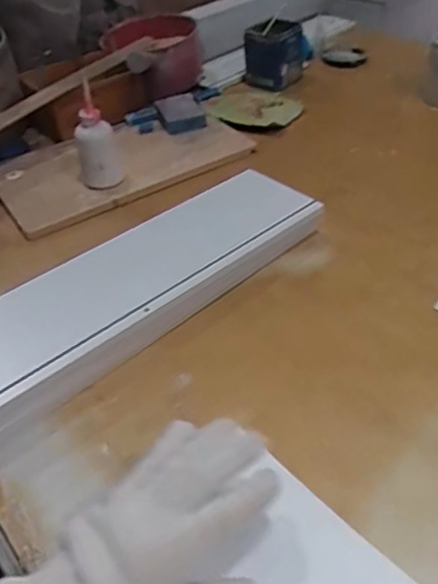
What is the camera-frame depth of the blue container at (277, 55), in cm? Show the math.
Edge pixels: (276, 19), (276, 91)
Physical size across the line of sight ≈ 14.1 cm
Size in pixels = 91 - 19 = 72 px
Focal length ≈ 550 px
Distance = focal length · physical size / size in pixels = 550 · 14.1 / 72 = 107.7 cm
